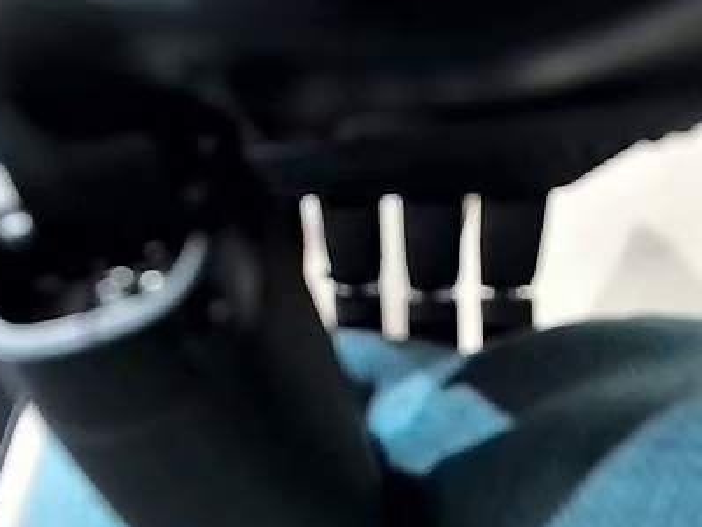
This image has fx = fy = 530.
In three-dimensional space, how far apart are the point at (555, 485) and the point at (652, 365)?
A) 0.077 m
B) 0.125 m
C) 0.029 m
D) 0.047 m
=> C)
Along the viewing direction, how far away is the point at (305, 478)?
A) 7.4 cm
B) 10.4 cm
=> A)
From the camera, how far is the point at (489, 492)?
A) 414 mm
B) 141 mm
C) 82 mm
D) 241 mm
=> C)
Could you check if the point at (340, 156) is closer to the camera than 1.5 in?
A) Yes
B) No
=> B)
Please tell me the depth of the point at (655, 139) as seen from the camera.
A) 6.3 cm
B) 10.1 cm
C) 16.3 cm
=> A)
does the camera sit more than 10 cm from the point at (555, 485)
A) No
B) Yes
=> A)
